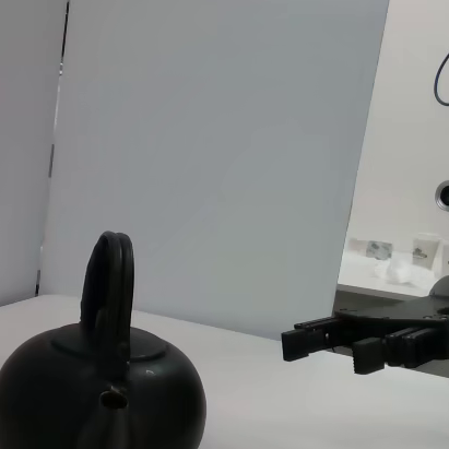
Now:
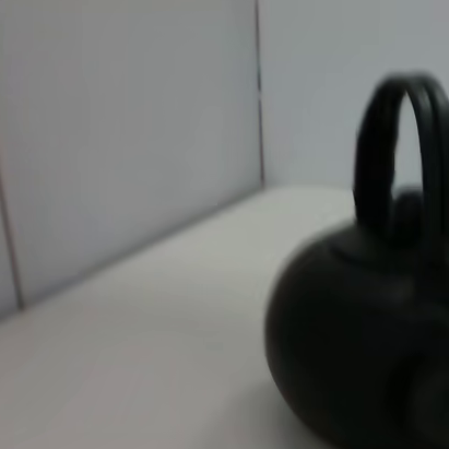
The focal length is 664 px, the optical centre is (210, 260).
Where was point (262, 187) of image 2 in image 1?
[36, 294]
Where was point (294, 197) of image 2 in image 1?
[61, 306]
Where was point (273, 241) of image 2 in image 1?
hidden
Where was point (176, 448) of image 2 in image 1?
out of view
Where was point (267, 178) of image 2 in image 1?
[41, 288]
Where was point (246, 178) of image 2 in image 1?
[21, 284]
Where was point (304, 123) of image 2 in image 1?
[80, 246]
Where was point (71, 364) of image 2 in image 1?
out of view
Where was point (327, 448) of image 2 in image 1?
out of view
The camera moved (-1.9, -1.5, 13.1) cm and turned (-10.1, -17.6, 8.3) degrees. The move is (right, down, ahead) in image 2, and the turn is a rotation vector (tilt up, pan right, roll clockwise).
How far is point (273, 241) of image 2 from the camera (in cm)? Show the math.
In image 1: hidden, so can't triangulate
Depth by eye: about 61.3 cm
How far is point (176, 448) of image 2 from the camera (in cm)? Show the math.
In image 1: out of view, so can't triangulate
Depth by eye: about 31.4 cm
